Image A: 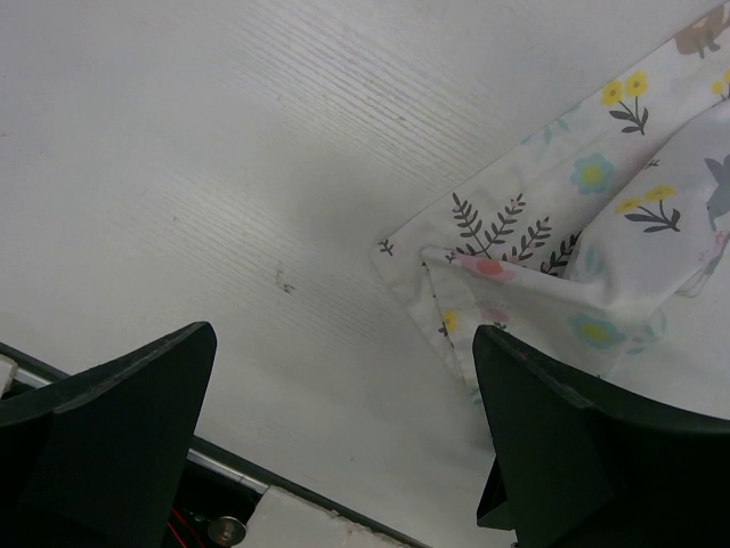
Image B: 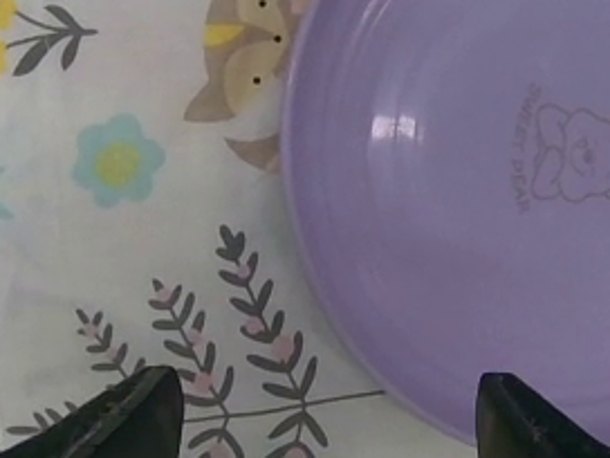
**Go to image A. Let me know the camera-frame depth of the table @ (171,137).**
approx. 10.6 inches

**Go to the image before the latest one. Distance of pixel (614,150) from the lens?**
approx. 10.8 inches

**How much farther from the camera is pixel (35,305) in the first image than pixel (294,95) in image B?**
1.8 inches

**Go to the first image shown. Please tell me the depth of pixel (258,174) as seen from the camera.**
approx. 10.9 inches

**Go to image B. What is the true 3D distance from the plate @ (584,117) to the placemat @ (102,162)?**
approx. 6.0 inches

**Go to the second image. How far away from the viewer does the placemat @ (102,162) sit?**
approx. 10.4 inches

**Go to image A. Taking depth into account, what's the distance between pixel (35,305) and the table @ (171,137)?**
approx. 5.9 inches

